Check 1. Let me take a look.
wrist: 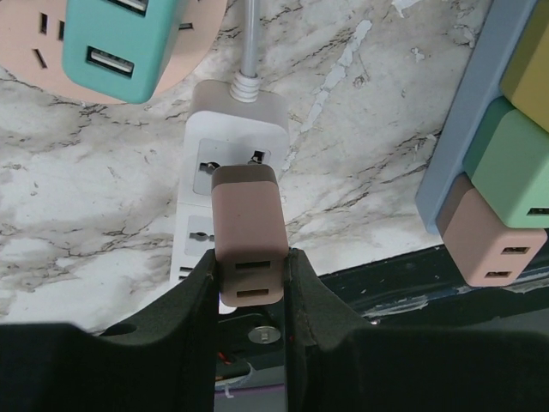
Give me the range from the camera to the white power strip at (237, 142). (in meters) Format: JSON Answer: {"value_m": 0.174}
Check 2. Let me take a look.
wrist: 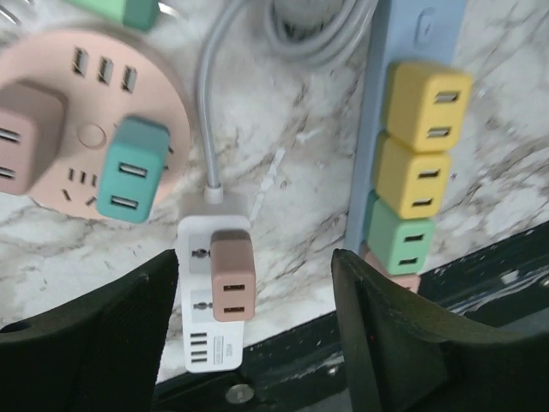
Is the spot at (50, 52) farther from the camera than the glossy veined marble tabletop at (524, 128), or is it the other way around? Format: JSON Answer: {"value": "glossy veined marble tabletop at (524, 128)"}
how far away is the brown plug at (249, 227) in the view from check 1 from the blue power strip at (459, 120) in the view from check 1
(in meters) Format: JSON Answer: {"value_m": 0.130}
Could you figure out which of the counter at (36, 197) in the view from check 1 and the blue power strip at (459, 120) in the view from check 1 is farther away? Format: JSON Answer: {"value": "counter"}
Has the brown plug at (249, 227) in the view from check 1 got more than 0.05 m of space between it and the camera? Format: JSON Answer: {"value": true}
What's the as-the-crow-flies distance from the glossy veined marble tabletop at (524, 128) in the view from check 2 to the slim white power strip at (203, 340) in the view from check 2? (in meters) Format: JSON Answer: {"value_m": 0.303}
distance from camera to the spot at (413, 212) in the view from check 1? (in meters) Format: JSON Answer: {"value_m": 0.253}
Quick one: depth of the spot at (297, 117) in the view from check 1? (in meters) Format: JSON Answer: {"value_m": 0.201}
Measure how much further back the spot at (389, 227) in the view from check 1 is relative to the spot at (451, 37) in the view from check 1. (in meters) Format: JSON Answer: {"value_m": 0.085}
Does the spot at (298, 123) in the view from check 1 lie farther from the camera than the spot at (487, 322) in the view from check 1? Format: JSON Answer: {"value": false}
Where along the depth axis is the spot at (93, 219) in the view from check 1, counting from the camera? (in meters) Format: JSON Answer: {"value_m": 0.243}
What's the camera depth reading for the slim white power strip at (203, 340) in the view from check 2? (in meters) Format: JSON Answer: {"value_m": 0.298}
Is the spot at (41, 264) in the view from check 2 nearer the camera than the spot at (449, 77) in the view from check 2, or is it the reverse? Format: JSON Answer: {"value": "spot at (449, 77) in the view from check 2"}
